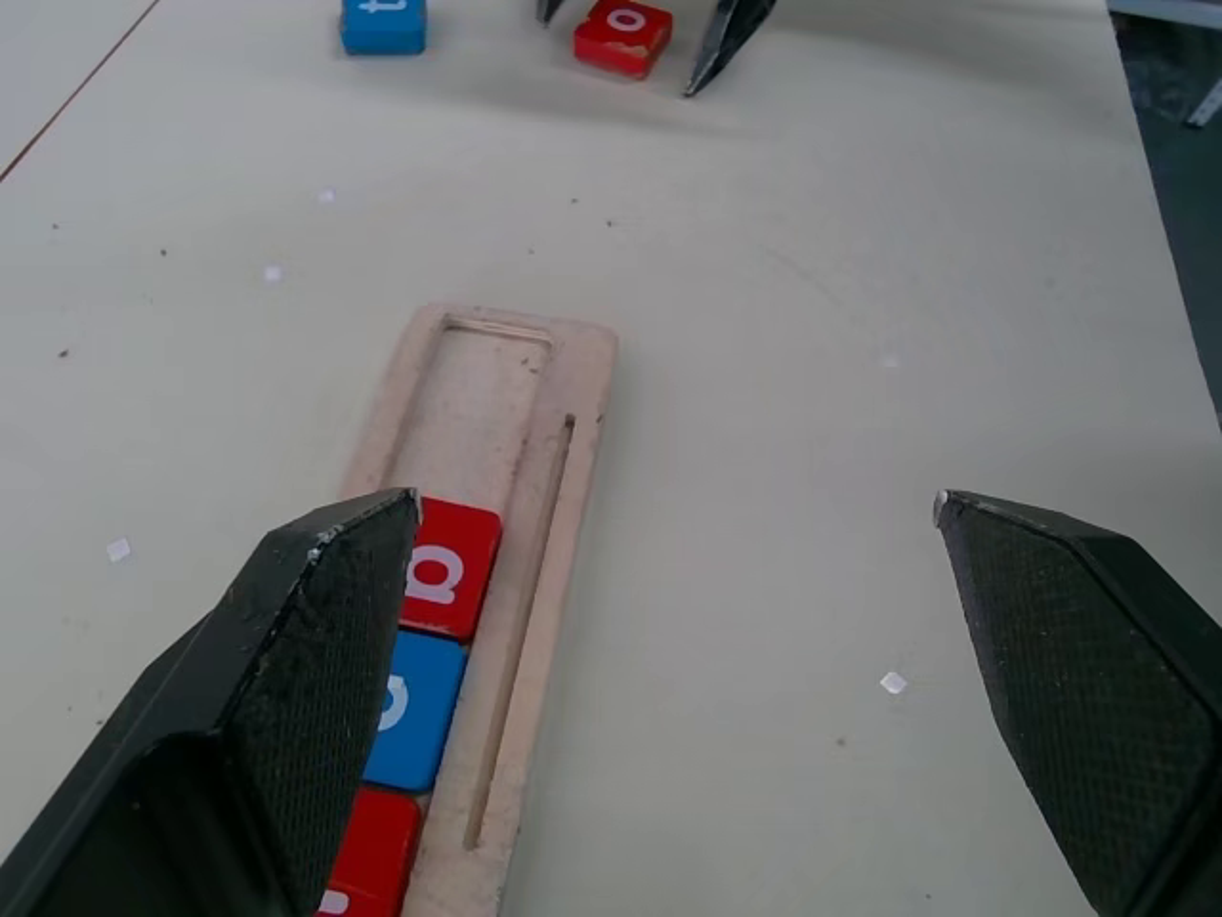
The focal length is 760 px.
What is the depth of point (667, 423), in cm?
20.7
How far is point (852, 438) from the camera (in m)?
0.21
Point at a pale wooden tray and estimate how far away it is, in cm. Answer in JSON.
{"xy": [489, 405], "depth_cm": 20.1}
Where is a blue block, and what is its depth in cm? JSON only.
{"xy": [426, 663], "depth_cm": 16.6}
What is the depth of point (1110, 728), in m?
0.07
